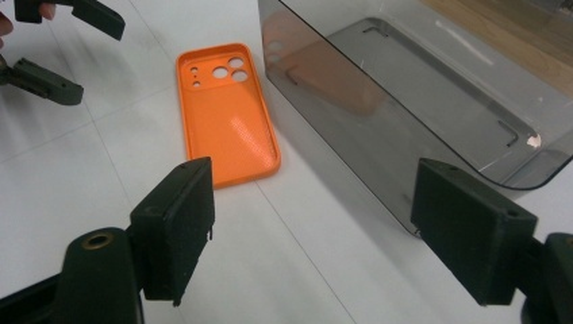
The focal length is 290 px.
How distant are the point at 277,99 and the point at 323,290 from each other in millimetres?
175

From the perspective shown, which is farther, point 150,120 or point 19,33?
point 19,33

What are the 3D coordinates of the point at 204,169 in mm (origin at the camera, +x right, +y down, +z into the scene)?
(-25, 2, 91)

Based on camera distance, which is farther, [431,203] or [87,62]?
[87,62]

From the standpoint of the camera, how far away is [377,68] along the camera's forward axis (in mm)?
303

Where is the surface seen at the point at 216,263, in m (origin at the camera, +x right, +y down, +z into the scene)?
(-0.050, 0.074, 0.212)

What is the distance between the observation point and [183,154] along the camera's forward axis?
0.26 meters

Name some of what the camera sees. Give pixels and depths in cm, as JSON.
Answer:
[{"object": "box wall", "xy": [418, 101], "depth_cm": 28.2}, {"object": "case", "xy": [226, 115], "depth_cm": 27.3}]

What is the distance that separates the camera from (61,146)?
258 mm

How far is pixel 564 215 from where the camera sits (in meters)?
0.23

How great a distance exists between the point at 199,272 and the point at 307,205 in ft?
0.31

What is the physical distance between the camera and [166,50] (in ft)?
1.04

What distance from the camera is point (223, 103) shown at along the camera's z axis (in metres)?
0.28

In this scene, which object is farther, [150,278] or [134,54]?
[134,54]

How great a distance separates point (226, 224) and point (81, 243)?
165 millimetres

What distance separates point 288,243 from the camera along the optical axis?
219mm

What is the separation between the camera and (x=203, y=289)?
0.20 meters

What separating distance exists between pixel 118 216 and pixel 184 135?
0.09m
